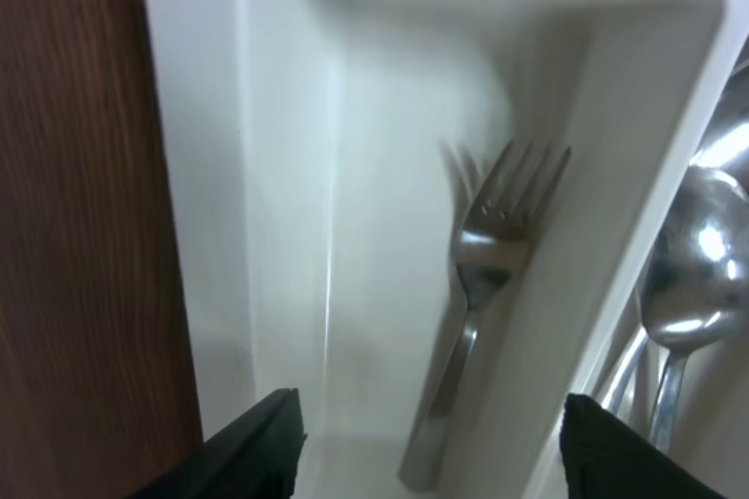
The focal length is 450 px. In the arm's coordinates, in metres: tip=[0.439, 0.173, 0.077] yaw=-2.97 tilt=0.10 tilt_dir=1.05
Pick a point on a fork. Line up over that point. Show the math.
Fork: pixel (491, 247)
Where the gripper would land: (443, 232)
Offset right in the image ≈ 0.019 m
Offset up in the image ≈ -0.002 m
Image right, in the arm's axes = (cos(yaw), sin(yaw)) = (cos(-2.97), sin(-2.97)) = (-0.985, -0.171)
Image up, in the arm's axes = (-sin(yaw), cos(yaw)) = (0.171, -0.985)
Move = offset right * image right + offset up * image up = 0.019 * (-0.985, -0.171) + (-0.002) * (0.171, -0.985) = (-0.019, -0.001) m
New position = tip + move = (0.439, 0.173) + (-0.019, -0.001) = (0.420, 0.172) m
Length of the move = sqrt((-0.019)^2 + (-0.001)^2) = 0.019 m
Lined up before moving (within 0.02 m)? 0.019 < 0.02, so yes
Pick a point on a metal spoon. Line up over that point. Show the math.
Metal spoon: pixel (698, 297)
Where the gripper would land: (443, 232)
Offset right in the image ≈ 0.088 m
Offset up in the image ≈ -0.011 m
Image right, in the arm's axes = (cos(yaw), sin(yaw)) = (cos(-2.97), sin(-2.97)) = (-0.985, -0.171)
Image up, in the arm's axes = (-sin(yaw), cos(yaw)) = (0.171, -0.985)
Move = offset right * image right + offset up * image up = 0.088 * (-0.985, -0.171) + (-0.011) * (0.171, -0.985) = (-0.089, -0.004) m
New position = tip + move = (0.439, 0.173) + (-0.089, -0.004) = (0.350, 0.169) m
Length of the move = sqrt((-0.089)^2 + (-0.004)^2) = 0.089 m
Lined up before moving (within 0.02 m)? 0.089 >= 0.02, so no
